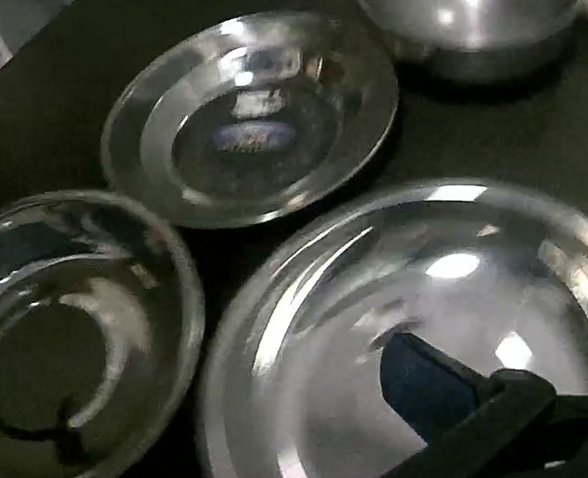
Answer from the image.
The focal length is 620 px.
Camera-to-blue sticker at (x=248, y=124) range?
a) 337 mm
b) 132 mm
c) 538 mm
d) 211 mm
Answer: a
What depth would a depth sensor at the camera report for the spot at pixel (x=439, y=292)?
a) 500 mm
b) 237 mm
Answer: b
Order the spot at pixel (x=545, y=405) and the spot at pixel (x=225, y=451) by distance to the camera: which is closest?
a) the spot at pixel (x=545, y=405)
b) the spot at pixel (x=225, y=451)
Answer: a
